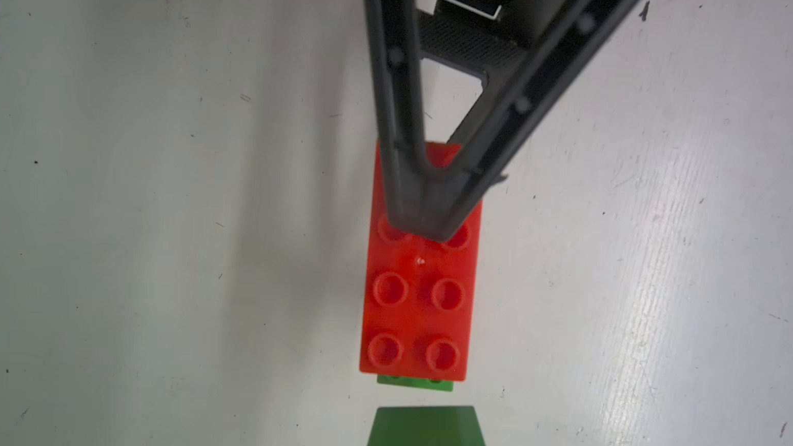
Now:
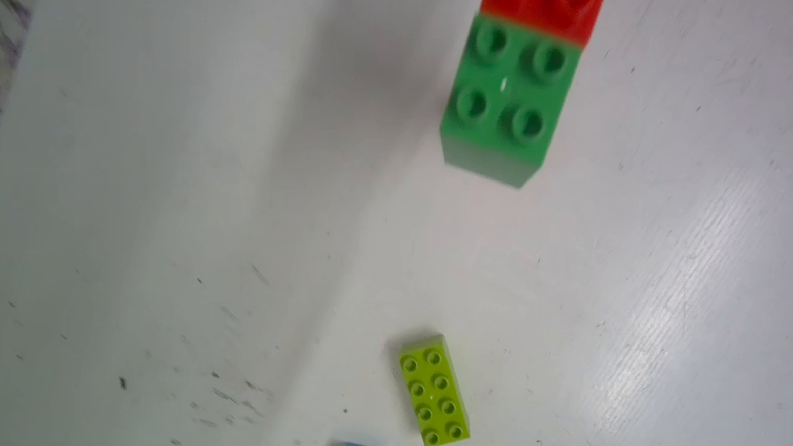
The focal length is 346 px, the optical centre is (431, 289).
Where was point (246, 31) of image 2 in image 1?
[172, 264]
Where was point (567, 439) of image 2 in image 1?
out of view
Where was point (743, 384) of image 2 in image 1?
[728, 444]
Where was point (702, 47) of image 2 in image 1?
[589, 160]
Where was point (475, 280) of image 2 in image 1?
hidden
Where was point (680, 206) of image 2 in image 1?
[617, 302]
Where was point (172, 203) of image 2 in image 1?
[141, 441]
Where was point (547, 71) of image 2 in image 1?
moved
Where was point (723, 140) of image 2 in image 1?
[635, 233]
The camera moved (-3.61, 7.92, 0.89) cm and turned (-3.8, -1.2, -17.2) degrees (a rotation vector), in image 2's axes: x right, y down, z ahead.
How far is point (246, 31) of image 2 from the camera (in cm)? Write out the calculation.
Match in image 1: (172, 264)
Lens distortion: small, but non-square pixels can throw off triangulation
Depth: about 23.3 cm
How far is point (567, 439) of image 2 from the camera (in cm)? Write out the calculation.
Match in image 1: out of view, so can't triangulate
Depth: about 24.2 cm
